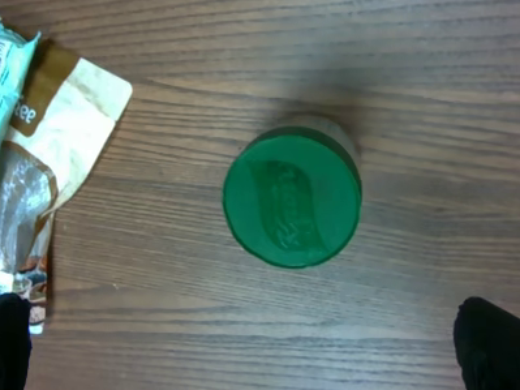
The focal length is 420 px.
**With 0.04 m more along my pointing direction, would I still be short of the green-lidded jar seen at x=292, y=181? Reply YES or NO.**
YES

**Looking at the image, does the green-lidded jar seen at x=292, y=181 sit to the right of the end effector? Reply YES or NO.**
YES

